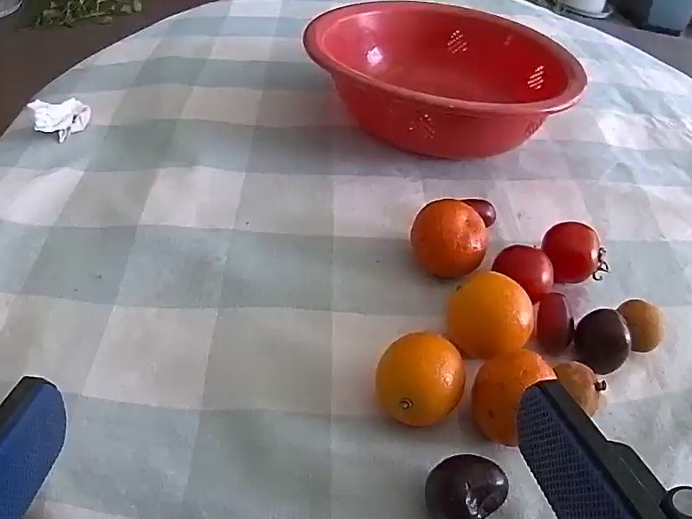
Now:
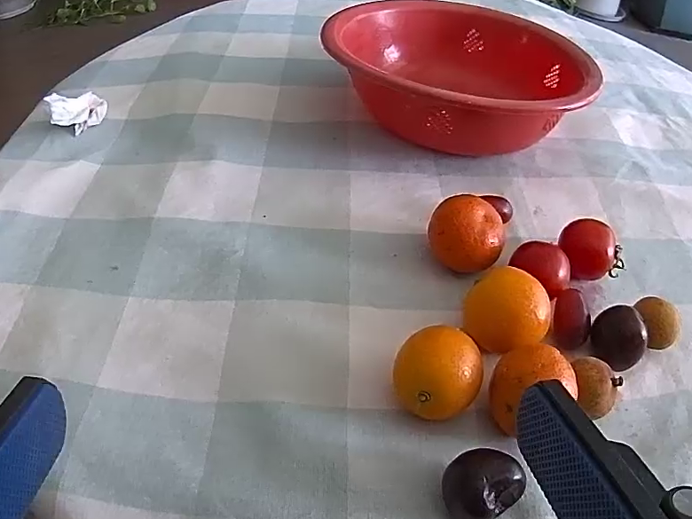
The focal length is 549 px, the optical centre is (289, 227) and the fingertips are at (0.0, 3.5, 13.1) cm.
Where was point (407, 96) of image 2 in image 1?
[390, 100]
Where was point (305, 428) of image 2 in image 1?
[289, 435]
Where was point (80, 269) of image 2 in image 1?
[65, 277]
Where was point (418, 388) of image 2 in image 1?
[400, 394]
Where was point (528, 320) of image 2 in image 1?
[510, 326]
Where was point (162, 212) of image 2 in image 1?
[146, 219]
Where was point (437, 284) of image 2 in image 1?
[420, 289]
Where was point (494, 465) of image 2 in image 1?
[476, 471]
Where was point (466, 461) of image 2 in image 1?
[448, 467]
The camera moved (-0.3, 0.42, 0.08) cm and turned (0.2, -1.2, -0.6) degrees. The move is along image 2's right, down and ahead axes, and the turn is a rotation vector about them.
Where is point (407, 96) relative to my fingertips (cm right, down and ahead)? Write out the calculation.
Match in image 1: (390, 100)
Lens distortion: small
With the camera's turn undone = (390, 100) rotated by (-0.2, 1.2, 0.6) degrees = (403, 103)
Disparity in y = 103 - 96 = 7 px, too small to triangulate
Depth ≈ 30.2 cm
Right of the camera ≈ 6.7 cm
Down from the camera ≈ -7.5 cm
Offset = (right, down, depth) - fingertips = (6.7, -7.5, 30.2) - (0.0, 3.5, 13.1) = (6.7, -11.0, 17.1) cm
Between the fingers? no
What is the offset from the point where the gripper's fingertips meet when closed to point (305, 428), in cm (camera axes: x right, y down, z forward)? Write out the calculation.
Match in image 1: (289, 435)
Lens distortion: small
With the camera's turn undone = (289, 435) rotated by (-0.2, 1.2, 0.6) degrees = (298, 437)
Disparity in y = 437 - 428 = 9 px, too small to triangulate
Depth ≈ 20.7 cm
Right of the camera ≈ 0.6 cm
Down from the camera ≈ 8.0 cm
Offset = (right, down, depth) - fingertips = (0.6, 8.0, 20.7) - (0.0, 3.5, 13.1) = (0.6, 4.5, 7.6) cm
Between the fingers? no
